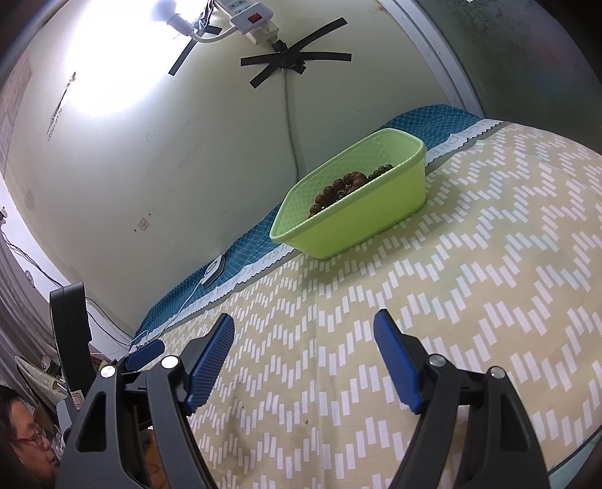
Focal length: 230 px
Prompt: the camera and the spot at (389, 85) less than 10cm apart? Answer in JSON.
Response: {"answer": false}

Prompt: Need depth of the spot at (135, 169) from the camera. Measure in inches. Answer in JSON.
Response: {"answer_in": 15.7}

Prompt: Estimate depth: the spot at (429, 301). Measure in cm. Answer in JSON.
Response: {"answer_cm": 12.4}

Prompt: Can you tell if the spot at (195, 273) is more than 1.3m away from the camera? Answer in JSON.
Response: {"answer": false}

